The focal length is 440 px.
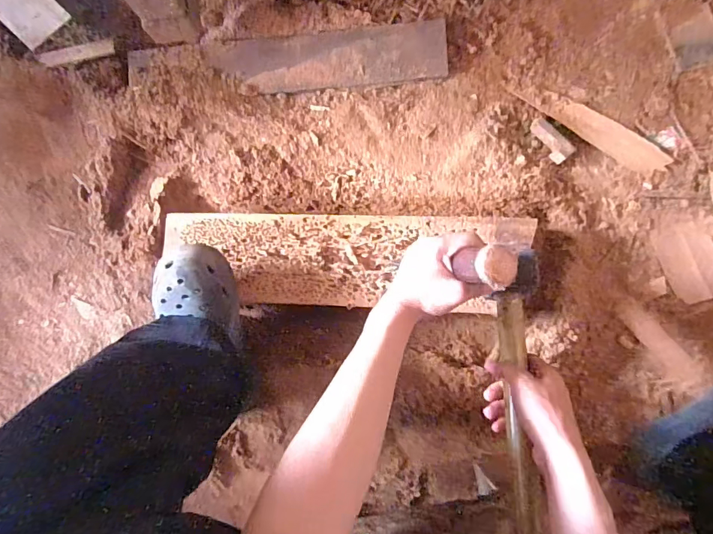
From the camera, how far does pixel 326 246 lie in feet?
1.950

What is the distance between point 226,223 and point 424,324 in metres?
0.318

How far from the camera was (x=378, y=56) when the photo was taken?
0.633 metres

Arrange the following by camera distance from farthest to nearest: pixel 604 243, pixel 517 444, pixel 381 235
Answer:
pixel 604 243, pixel 381 235, pixel 517 444

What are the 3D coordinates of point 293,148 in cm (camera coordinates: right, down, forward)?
(-9.5, -17.8, 64.2)

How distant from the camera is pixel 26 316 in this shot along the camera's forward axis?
663 mm

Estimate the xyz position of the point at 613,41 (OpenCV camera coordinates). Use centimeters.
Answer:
(38.9, -34.7, 67.3)

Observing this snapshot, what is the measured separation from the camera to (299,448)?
0.357m

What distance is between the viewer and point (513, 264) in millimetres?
408

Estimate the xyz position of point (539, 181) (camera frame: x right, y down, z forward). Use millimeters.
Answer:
(258, -125, 640)

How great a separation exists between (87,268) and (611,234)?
78.1 cm

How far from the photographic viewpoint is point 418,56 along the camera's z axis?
0.635 meters

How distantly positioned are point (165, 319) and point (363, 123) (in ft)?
1.253

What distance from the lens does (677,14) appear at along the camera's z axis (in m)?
0.671

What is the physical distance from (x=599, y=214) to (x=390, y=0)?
0.445 m

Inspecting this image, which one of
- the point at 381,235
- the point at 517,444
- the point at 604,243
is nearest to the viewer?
the point at 517,444

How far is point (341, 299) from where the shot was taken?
23.40 inches

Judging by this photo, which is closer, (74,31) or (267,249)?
(267,249)

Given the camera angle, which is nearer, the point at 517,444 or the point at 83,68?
the point at 517,444

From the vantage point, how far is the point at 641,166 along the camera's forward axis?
66.1 centimetres

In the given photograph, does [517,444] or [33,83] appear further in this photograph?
[33,83]

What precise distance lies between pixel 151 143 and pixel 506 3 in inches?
23.17

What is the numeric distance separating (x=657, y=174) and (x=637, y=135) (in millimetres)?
63
